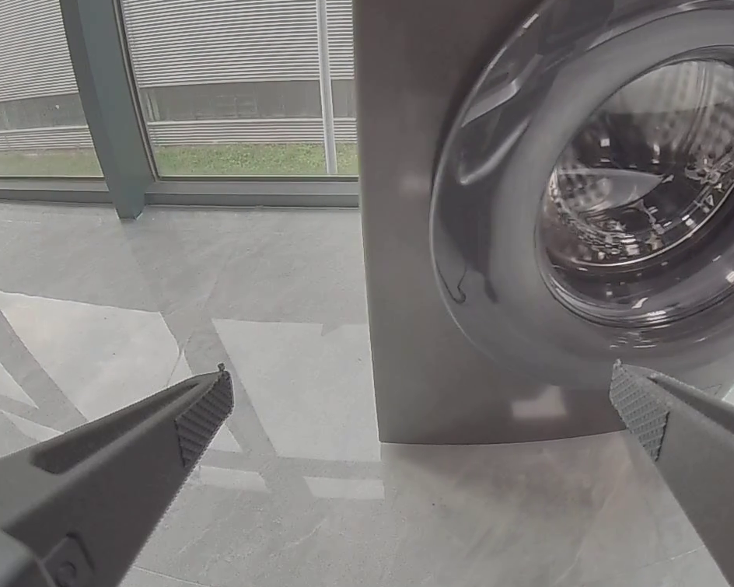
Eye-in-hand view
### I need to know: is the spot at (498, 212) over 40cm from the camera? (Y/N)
N

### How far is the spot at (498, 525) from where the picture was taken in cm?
55.8cm

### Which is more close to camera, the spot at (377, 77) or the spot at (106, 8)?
the spot at (377, 77)

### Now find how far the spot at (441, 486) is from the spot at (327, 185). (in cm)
84.3cm

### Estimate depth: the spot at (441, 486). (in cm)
61.2cm

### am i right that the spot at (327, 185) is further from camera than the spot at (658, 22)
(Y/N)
Y

